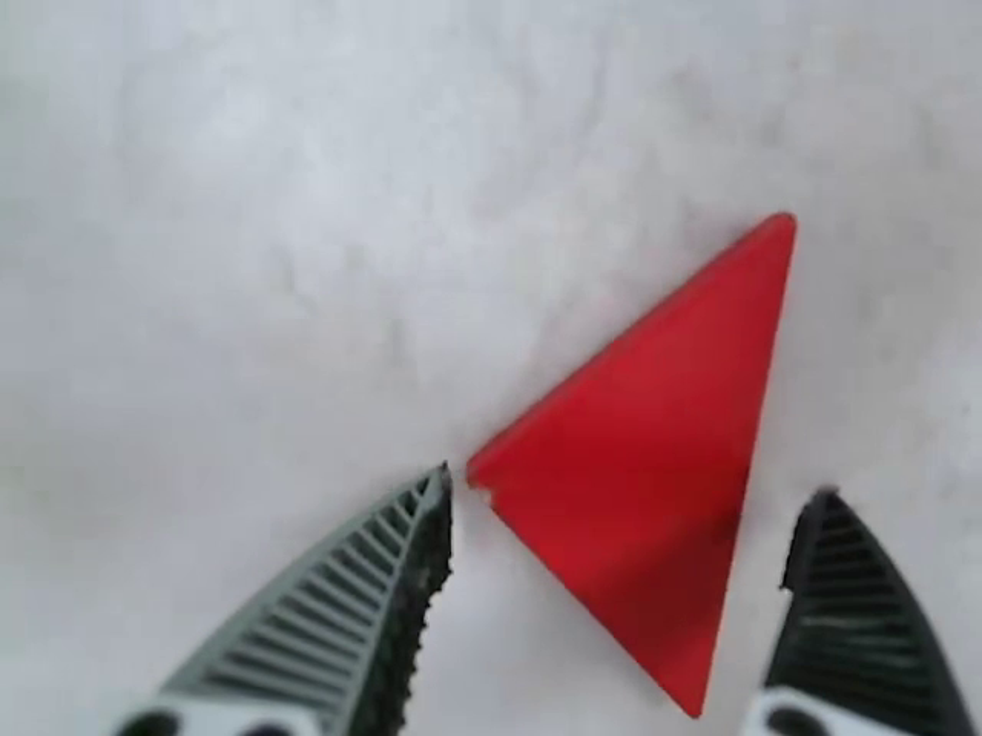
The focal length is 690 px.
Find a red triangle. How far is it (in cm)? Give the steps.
Pixel: (655, 462)
Opposite edges: (515, 421), (750, 467)
Size in the image = sqrt((750 - 515)^2 + (467 - 421)^2) = 239 px
Physical size ≈ 4.2 cm
Depth = focal length * physical size / size in the image = 690 * 4.2 / 239 = 12.1 cm
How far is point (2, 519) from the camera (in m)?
0.13
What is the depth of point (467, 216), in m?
0.12
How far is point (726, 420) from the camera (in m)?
0.12
